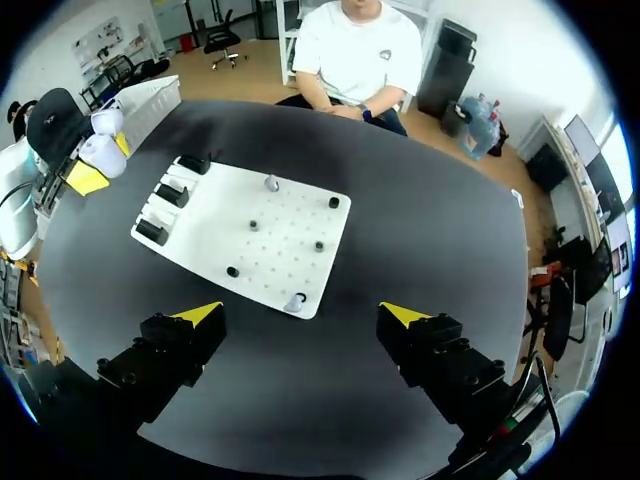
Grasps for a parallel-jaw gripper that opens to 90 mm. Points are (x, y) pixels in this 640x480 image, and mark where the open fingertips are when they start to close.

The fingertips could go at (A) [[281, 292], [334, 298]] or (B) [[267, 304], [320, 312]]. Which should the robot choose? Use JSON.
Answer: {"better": "B", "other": "blocked"}

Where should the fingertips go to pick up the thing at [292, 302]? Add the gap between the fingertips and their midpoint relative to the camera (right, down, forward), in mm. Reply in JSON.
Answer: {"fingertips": [[294, 287], [297, 321]], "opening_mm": 35, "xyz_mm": [-13, 73, 208]}

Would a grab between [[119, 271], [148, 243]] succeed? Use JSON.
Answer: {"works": false, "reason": "finger_hits_object"}

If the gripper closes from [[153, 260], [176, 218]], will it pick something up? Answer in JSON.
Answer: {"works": true}

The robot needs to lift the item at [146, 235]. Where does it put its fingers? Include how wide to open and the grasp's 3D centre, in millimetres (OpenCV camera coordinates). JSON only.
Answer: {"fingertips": [[148, 248], [161, 221]], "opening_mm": 43, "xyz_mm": [-213, 2, 238]}

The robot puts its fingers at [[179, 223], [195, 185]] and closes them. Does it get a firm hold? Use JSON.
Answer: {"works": true}

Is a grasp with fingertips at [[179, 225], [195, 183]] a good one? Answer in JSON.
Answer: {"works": true}

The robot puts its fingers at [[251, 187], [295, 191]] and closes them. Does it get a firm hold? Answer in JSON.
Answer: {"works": true}

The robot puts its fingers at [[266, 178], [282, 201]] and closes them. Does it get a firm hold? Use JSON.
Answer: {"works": true}

